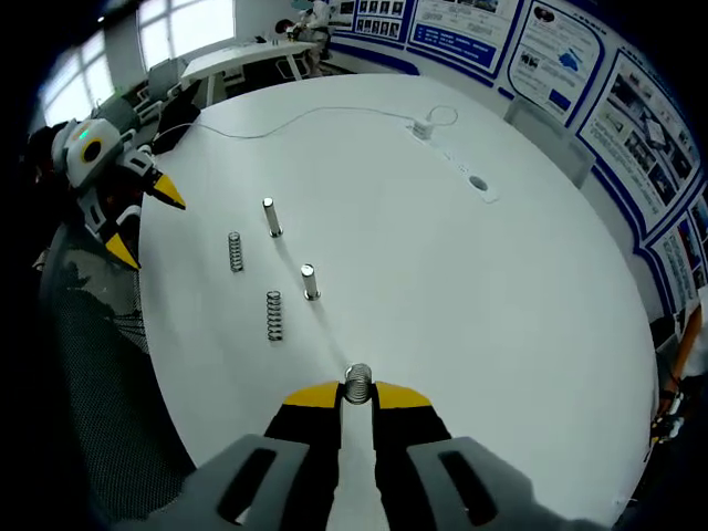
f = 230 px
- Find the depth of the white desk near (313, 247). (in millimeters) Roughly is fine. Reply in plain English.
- Around 277 mm.
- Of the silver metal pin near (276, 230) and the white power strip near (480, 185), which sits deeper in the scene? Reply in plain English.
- I think the white power strip.
